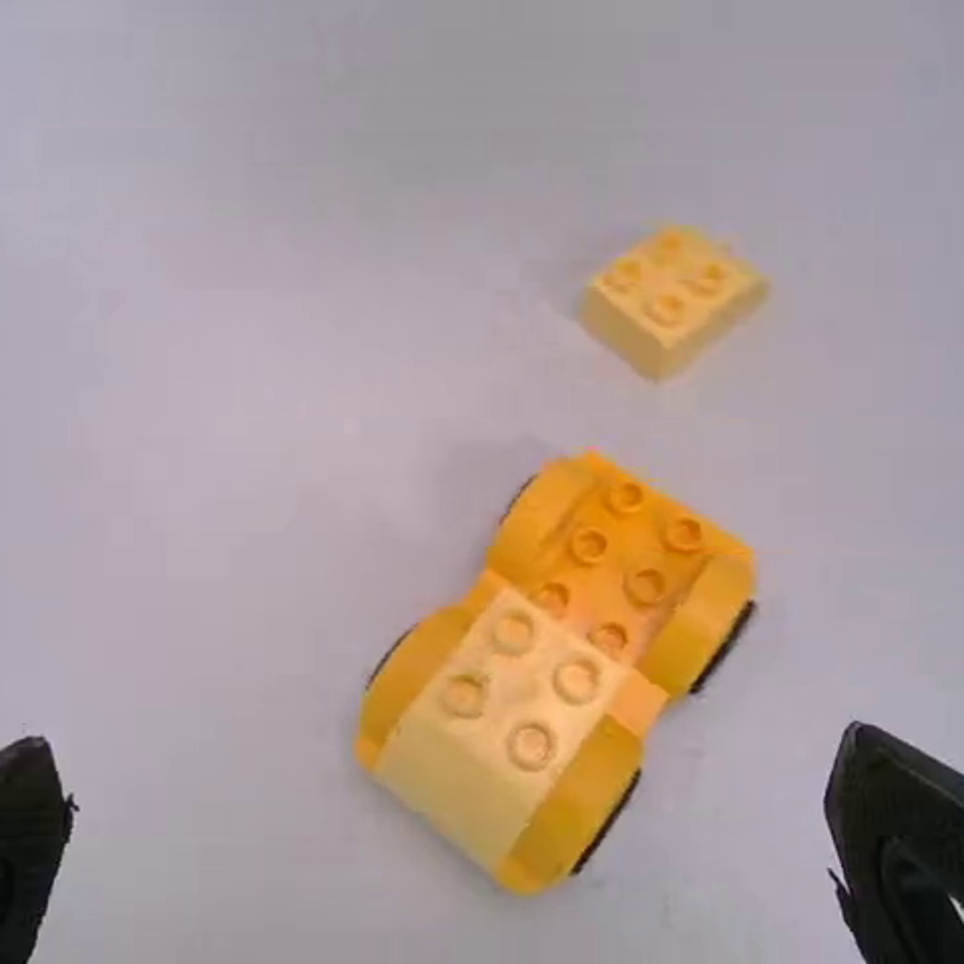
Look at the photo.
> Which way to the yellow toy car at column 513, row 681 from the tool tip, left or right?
right
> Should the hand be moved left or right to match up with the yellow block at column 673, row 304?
right
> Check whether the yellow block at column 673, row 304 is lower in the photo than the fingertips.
no
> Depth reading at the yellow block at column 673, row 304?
22.0 centimetres
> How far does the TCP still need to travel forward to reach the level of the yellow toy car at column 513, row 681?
5.6 centimetres
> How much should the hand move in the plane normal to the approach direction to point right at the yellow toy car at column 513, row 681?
right: 1.4 centimetres; down: 3.2 centimetres
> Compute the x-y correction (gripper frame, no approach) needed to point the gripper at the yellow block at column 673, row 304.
right: 6.5 centimetres; up: 2.3 centimetres
